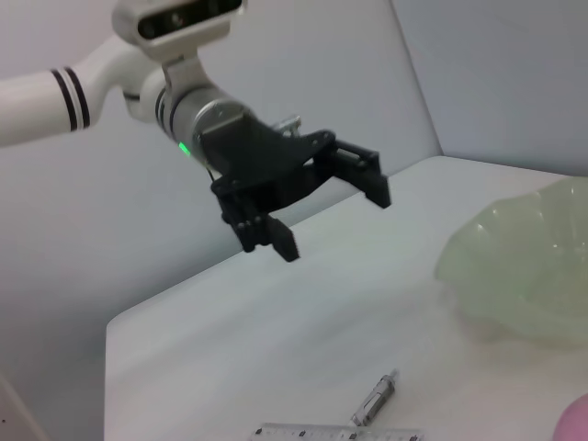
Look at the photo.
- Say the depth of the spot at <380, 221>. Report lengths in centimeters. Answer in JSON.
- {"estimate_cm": 77.7}
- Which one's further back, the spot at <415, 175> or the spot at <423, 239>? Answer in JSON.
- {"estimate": "spot at <415, 175>"}
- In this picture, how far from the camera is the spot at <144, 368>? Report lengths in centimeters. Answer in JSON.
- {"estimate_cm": 64.5}
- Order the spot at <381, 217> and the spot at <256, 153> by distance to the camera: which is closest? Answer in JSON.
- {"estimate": "spot at <256, 153>"}
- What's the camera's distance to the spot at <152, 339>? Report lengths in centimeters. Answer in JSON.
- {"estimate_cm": 71.0}
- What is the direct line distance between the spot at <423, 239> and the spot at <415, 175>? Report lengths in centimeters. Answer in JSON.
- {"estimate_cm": 25.2}
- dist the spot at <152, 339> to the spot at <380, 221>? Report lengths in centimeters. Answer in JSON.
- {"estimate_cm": 34.2}
